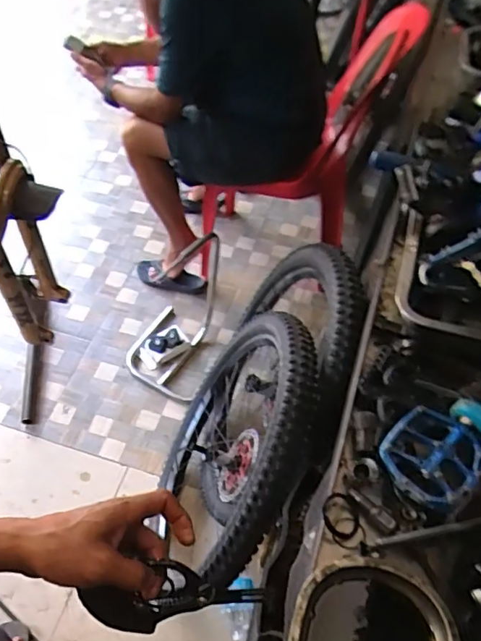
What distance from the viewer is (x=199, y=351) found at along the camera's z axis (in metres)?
1.706

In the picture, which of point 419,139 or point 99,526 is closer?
point 99,526

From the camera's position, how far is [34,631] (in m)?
1.128

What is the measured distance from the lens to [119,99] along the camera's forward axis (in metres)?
1.580

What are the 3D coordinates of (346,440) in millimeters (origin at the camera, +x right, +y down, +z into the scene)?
(122, 149, 633)

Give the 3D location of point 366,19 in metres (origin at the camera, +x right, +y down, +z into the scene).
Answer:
(0.490, -1.202, 2.630)

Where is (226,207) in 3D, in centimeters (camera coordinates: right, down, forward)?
(-7.7, -39.9, 218.0)

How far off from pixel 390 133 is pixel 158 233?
0.907m

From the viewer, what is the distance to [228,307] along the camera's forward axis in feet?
5.967

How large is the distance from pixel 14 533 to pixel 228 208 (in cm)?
190.0

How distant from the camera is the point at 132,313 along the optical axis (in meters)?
1.845

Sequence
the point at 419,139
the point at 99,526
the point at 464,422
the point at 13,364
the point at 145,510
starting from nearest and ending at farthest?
the point at 99,526
the point at 145,510
the point at 464,422
the point at 419,139
the point at 13,364

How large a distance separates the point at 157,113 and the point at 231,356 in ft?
2.293

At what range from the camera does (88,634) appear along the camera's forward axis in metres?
1.147

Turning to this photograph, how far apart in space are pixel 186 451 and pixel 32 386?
1.848ft

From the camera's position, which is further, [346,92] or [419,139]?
[346,92]

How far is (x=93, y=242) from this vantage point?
2059 mm

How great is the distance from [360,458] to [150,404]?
3.560 feet

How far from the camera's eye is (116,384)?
164.7 cm

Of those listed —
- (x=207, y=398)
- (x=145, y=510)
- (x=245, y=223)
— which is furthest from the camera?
(x=245, y=223)

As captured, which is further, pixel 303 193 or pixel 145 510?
pixel 303 193

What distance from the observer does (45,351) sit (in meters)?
1.672

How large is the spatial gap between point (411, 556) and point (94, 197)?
6.431 feet
